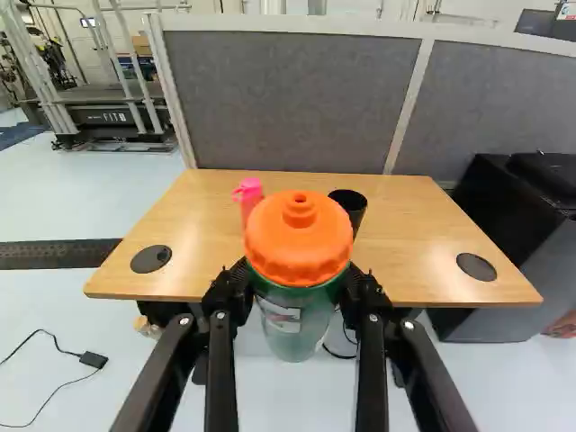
In this picture, how far from the camera is the orange cap near (300, 237)?

11.8 cm

In this picture, how far from the camera is the point at (523, 343)?

103.7 cm

In this picture, how far from the camera is the green bottle near (291, 319)?

15.2 cm

In this picture, how far from the camera is the point at (439, 154)?

90.2 cm

In this picture, how far from the camera is the point at (301, 26)?

64.3 cm

In this picture, how far from the camera is the point at (64, 350)?

97.3 cm

How far apart are the green bottle near (291, 319) and the point at (516, 84) in real space, point to point?

112.4 cm

The point at (493, 18) vs the point at (516, 84), which is nearer the lens?

the point at (516, 84)

